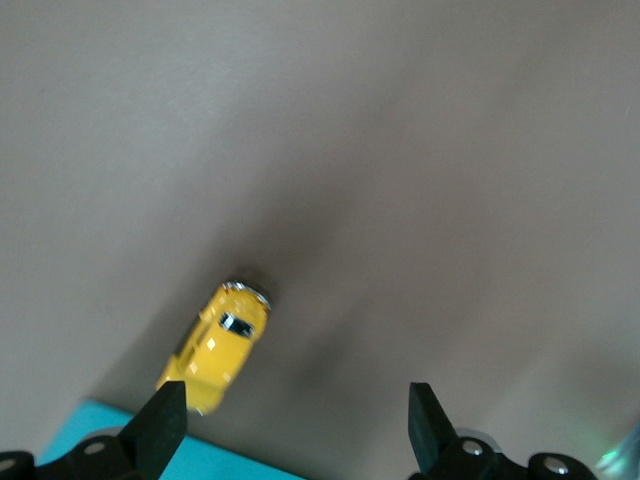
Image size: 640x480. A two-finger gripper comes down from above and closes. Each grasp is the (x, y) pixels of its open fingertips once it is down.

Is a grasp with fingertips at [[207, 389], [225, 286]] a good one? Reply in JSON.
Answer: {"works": false, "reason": "finger_hits_object"}

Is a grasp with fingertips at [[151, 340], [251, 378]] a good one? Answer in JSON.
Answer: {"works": true}

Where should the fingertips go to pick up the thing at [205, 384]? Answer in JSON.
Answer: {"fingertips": [[179, 324], [251, 357]]}

